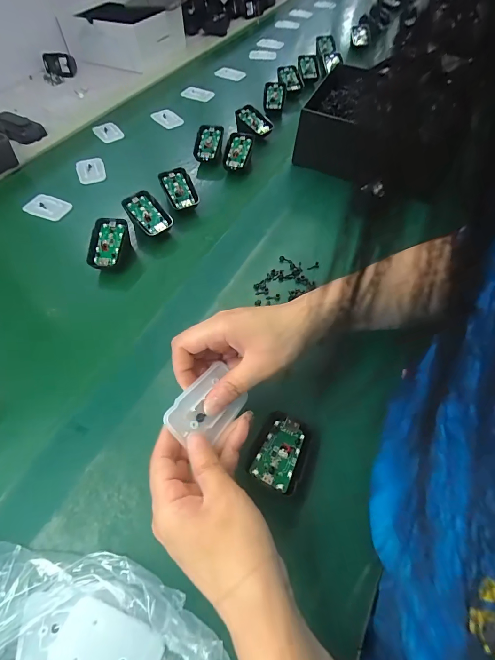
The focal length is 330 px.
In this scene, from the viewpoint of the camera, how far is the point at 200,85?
0.710 m

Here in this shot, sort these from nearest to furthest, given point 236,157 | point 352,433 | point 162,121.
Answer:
point 352,433, point 236,157, point 162,121

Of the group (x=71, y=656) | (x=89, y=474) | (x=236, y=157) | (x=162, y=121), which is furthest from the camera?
(x=162, y=121)

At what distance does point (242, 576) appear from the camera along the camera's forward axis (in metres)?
0.171

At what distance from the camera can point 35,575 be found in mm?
247

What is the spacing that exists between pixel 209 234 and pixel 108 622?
0.419 metres

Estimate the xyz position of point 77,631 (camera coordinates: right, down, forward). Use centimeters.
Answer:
(-11.7, 20.7, 22.6)

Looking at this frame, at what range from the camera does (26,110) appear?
63.0 cm

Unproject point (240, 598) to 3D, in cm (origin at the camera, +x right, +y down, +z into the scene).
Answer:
(-0.4, 13.4, 16.8)

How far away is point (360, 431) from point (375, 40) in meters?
1.045

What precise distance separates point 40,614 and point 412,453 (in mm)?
281

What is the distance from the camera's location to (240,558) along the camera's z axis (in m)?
0.175

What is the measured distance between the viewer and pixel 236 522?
18.6 centimetres

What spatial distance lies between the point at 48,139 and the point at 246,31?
727 millimetres

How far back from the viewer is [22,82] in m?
0.714

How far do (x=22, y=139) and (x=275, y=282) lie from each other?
55.0 centimetres

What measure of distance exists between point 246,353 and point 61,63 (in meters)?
0.900

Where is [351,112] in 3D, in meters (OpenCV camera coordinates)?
(0.158, -0.332, 0.500)

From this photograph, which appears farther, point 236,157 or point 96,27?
point 96,27

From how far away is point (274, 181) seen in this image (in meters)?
0.541

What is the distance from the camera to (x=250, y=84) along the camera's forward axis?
0.775m

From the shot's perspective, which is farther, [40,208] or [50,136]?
[50,136]

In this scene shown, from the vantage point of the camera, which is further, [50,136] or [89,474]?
[50,136]
